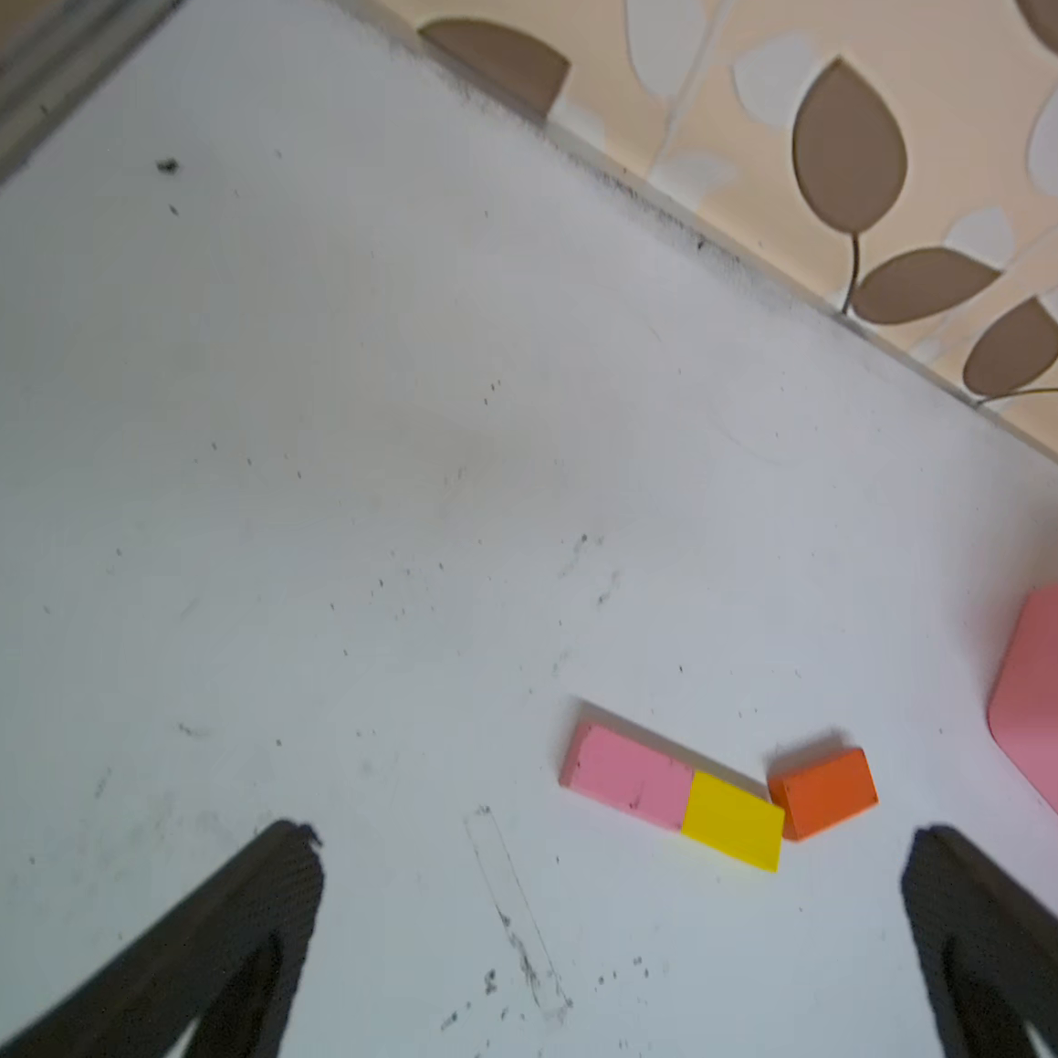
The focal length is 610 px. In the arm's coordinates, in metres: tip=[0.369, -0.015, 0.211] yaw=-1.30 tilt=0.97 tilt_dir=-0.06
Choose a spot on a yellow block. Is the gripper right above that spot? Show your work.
Yellow block: pixel (731, 820)
Where the gripper would land: (412, 821)
Error right in the picture ≈ 0.149 m
Error up in the picture ≈ -0.001 m
Picture right, in the arm's axes = (cos(yaw), sin(yaw)) = (cos(-1.30), sin(-1.30)) = (0.267, -0.964)
Picture up, in the arm's axes = (-sin(yaw), cos(yaw)) = (0.964, 0.267)
Move = error right · picture right + error up · picture up = 0.149 · (0.267, -0.964) + (-0.001) · (0.964, 0.267) = (0.039, -0.144) m
Goal = tip + move = (0.369, -0.015) + (0.039, -0.144) = (0.408, -0.159) m
Length of the move = √(0.039² + (-0.144)²) = 0.149 m
Lined up (within 0.02 m)? 0.149 ≥ 0.02, so no
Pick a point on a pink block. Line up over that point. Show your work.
Pink block: pixel (615, 770)
Where the gripper would land: (412, 821)
Error right in the picture ≈ 0.086 m
Error up in the picture ≈ 0.019 m
Picture right, in the arm's axes = (cos(yaw), sin(yaw)) = (cos(-1.30), sin(-1.30)) = (0.267, -0.964)
Picture up, in the arm's axes = (-sin(yaw), cos(yaw)) = (0.964, 0.267)
Move = error right · picture right + error up · picture up = 0.086 · (0.267, -0.964) + 0.019 · (0.964, 0.267) = (0.041, -0.078) m
Goal = tip + move = (0.369, -0.015) + (0.041, -0.078) = (0.410, -0.093) m
Length of the move = √(0.041² + (-0.078)²) = 0.088 m
Lined up to begin with (within 0.02 m)? 0.088 ≥ 0.02, so no
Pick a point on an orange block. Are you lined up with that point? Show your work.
Orange block: pixel (822, 793)
Where the gripper would land: (412, 821)
Error right in the picture ≈ 0.207 m
Error up in the picture ≈ 0.010 m
Picture right, in the arm's axes = (cos(yaw), sin(yaw)) = (cos(-1.30), sin(-1.30)) = (0.267, -0.964)
Picture up, in the arm's axes = (-sin(yaw), cos(yaw)) = (0.964, 0.267)
Move = error right · picture right + error up · picture up = 0.207 · (0.267, -0.964) + 0.010 · (0.964, 0.267) = (0.065, -0.197) m
Goal = tip + move = (0.369, -0.015) + (0.065, -0.197) = (0.434, -0.212) m
Length of the move = √(0.065² + (-0.197)²) = 0.207 m
Lined up (within 0.02 m)? 0.207 ≥ 0.02, so no
